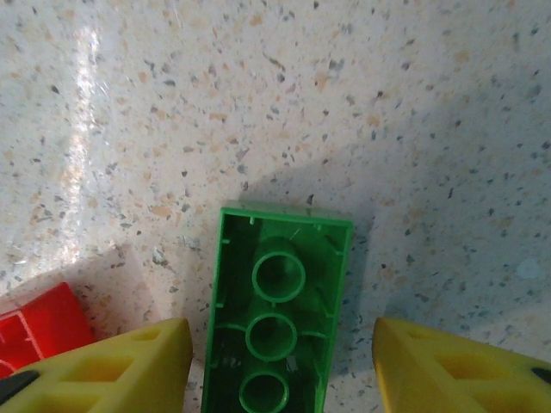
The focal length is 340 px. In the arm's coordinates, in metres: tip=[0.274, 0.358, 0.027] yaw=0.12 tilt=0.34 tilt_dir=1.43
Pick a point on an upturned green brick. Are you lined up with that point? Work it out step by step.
Upturned green brick: at (275, 310)
Spot straight below the gripper: (281, 335)
Offset right in the picture ~ -0.002 m
Offset up in the picture ~ 0.009 m
Picture right, in the arm's axes = (cos(yaw), sin(yaw)) = (cos(0.12), sin(0.12)) = (0.993, 0.120)
Picture up, in the arm's axes = (-sin(yaw), cos(yaw)) = (-0.120, 0.993)
Move = offset right * picture right + offset up * picture up = -0.002 * (0.993, 0.120) + 0.009 * (-0.120, 0.993) = (-0.003, 0.009) m
Goal = tip + move = (0.274, 0.358) + (-0.003, 0.009) = (0.271, 0.367) m
Length of the move = sqrt((-0.003)**2 + 0.009**2) = 0.009 m
Lined up (within 0.02 m)? 0.009 < 0.02, so yes
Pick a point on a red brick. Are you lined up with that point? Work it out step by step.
Red brick: at (39, 331)
Spot straight below the gripper: (281, 335)
Offset right in the picture ~ -0.061 m
Offset up in the picture ~ 0.006 m
Picture right, in the arm's axes = (cos(yaw), sin(yaw)) = (cos(0.12), sin(0.12)) = (0.993, 0.120)
Picture up, in the arm's axes = (-sin(yaw), cos(yaw)) = (-0.120, 0.993)
Move = offset right * picture right + offset up * picture up = -0.061 * (0.993, 0.120) + 0.006 * (-0.120, 0.993) = (-0.061, -0.001) m
Goal = tip + move = (0.274, 0.358) + (-0.061, -0.001) = (0.213, 0.357) m
Length of the move = sqrt((-0.061)**2 + (-0.001)**2) = 0.061 m
Lined up (within 0.02 m)? 0.061 >= 0.02, so no
